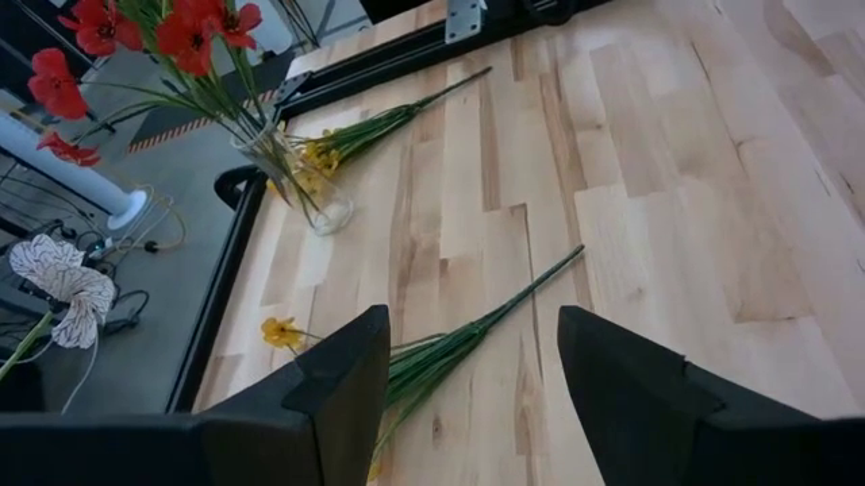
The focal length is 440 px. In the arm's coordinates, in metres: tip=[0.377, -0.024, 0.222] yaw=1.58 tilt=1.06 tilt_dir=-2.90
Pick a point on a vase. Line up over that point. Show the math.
Vase: pixel (304, 186)
Spot straight below the gripper: (592, 482)
Gap right in the picture ≈ -0.229 m
Gap up in the picture ≈ 0.291 m
Picture right, in the arm's axes = (cos(yaw), sin(yaw)) = (cos(1.58), sin(1.58)) = (-0.009, 1.000)
Picture up, in the arm's axes = (-sin(yaw), cos(yaw)) = (-1.000, -0.009)
Move = gap right * picture right + gap up * picture up = -0.229 * (-0.009, 1.000) + 0.291 * (-1.000, -0.009) = (-0.289, -0.232) m
Goal = tip + move = (0.377, -0.024) + (-0.289, -0.232) = (0.088, -0.256) m
Length of the move = sqrt((-0.289)^2 + (-0.232)^2) = 0.371 m
Lined up before moving (within 0.02 m)? 0.371 >= 0.02, so no
